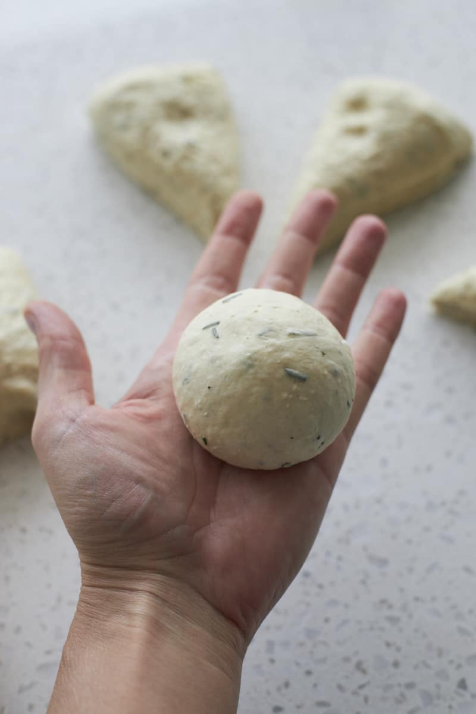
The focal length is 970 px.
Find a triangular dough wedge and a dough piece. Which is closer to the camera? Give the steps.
Triangular dough wedge: at (172, 137), depth ≈ 51.9 cm
Dough piece: at (263, 379), depth ≈ 35.5 cm
Depths: 35.5 < 51.9
Closer: dough piece
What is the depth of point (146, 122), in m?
0.52
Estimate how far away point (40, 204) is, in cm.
53.0
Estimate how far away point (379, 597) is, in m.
0.41
